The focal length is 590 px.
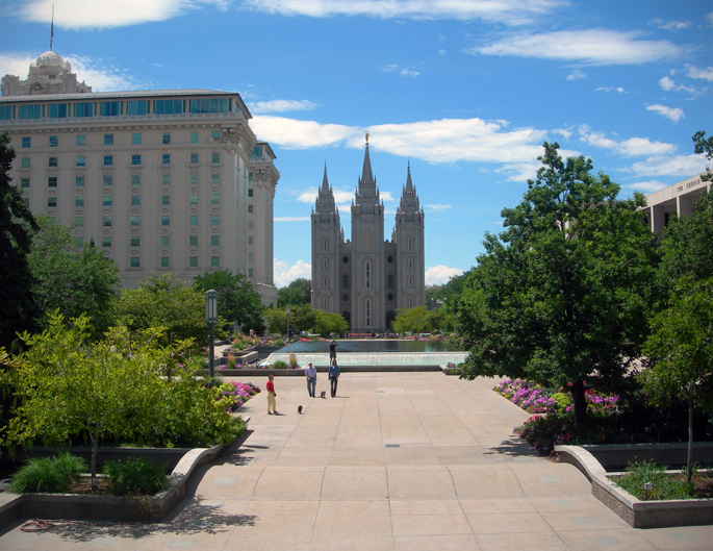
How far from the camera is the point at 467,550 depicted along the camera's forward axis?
25.7 ft

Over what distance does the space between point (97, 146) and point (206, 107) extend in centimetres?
1358

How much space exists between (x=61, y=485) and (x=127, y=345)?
2438 mm

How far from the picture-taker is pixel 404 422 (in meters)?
16.4

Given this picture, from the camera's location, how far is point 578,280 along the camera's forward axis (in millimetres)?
12680

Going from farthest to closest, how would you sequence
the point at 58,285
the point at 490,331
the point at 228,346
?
1. the point at 228,346
2. the point at 58,285
3. the point at 490,331

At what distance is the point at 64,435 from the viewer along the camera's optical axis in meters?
8.98

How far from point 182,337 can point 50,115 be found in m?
59.3

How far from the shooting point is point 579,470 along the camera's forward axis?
430 inches

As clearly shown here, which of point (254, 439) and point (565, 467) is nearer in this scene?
point (565, 467)

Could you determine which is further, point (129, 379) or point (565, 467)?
point (565, 467)

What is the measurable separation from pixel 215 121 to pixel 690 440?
65.4 m

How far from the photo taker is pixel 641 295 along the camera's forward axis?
13.0 m

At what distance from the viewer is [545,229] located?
49.7 feet

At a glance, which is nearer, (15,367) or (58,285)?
(15,367)

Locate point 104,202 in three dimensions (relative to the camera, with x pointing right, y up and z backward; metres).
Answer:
(-29.71, 8.59, -69.88)

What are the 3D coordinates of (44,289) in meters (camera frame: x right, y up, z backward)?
(-10.79, -0.47, -20.47)

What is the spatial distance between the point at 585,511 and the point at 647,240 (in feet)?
30.9

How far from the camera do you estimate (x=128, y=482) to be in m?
9.30

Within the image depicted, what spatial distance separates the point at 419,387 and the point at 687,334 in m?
14.2

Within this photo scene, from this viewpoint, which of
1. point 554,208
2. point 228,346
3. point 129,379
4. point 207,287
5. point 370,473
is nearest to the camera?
point 129,379

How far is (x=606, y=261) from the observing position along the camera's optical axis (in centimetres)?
1358

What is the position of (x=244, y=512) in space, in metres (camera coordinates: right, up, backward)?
(-1.76, -3.72, -9.30)
